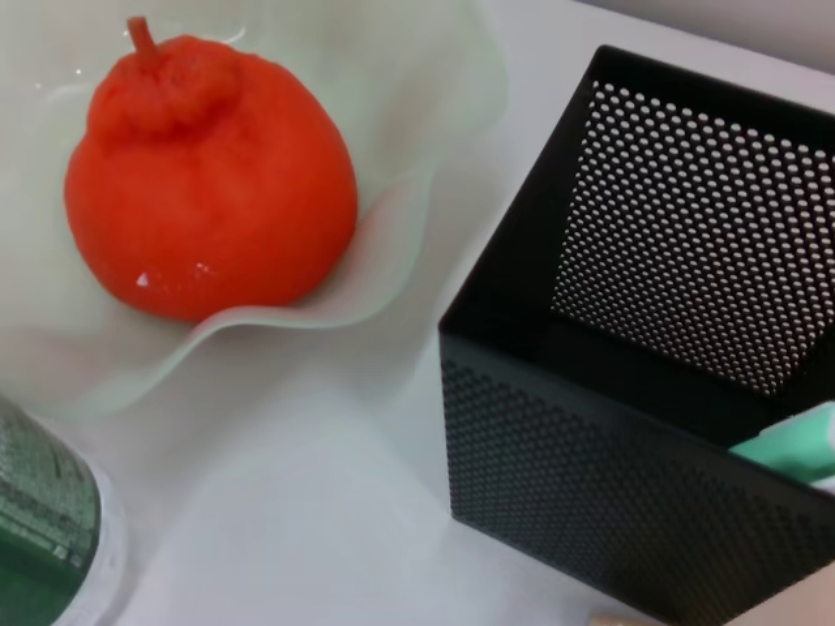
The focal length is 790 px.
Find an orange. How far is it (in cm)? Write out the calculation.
Pixel: (209, 197)
Opposite edges: (82, 141), (350, 239)
Size in pixels = √((350 − 82)² + (239 − 141)²) = 285 px
Actual size ≈ 8.0 cm
Depth = focal length × actual size ÷ size in pixels = 790 × 8.0 ÷ 285 = 22.2 cm
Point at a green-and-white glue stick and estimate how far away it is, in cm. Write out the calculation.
Pixel: (788, 450)
Opposite edges: (780, 421), (806, 484)
Size in pixels = √((806 − 780)² + (484 − 421)²) = 68 px
Actual size ≈ 1.1 cm
Depth = focal length × actual size ÷ size in pixels = 790 × 1.1 ÷ 68 = 12.8 cm
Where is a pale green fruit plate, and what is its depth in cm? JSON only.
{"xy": [392, 222], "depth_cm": 22.1}
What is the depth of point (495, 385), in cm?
13.2
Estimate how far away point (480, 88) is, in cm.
23.3
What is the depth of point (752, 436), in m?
0.220
